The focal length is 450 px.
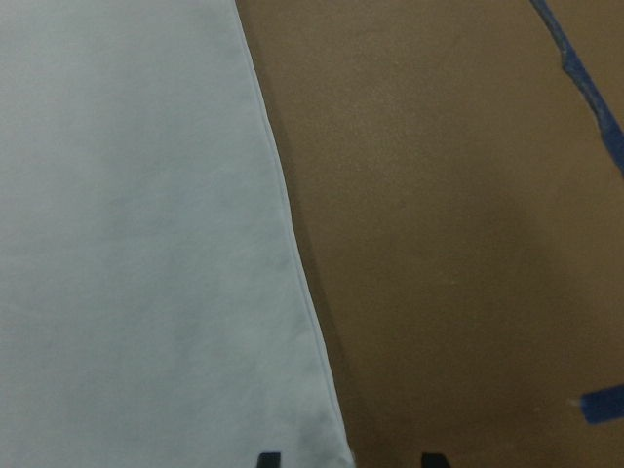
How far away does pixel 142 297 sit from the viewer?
0.192 m

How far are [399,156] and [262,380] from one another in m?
0.114

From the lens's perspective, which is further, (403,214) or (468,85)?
(468,85)

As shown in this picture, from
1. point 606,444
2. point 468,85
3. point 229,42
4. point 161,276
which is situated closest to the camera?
point 606,444

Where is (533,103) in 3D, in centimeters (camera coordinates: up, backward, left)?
(6.0, -21.0, -10.3)

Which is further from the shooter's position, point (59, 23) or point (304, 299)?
point (59, 23)

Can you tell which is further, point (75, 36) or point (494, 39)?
point (75, 36)

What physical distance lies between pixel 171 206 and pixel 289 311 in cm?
7.5

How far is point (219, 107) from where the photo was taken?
0.738 feet

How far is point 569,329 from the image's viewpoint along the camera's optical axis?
0.173m

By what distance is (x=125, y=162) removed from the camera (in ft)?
0.717

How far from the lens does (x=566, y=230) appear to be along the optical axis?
0.612 feet

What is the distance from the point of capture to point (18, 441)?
175 millimetres

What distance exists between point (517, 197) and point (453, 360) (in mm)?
76

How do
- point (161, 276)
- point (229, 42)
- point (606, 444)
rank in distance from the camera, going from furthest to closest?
point (229, 42)
point (161, 276)
point (606, 444)

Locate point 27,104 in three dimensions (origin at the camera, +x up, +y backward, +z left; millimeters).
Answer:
(68, -238, 151)

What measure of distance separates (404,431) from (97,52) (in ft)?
0.798

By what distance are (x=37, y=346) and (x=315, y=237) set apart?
0.126 m

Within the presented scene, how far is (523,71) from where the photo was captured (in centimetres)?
21.7

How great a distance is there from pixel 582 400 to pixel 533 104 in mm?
129

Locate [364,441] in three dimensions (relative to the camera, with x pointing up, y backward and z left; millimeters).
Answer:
(-77, -165, -19)

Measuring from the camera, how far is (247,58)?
23.5 centimetres

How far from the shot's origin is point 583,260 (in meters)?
0.181
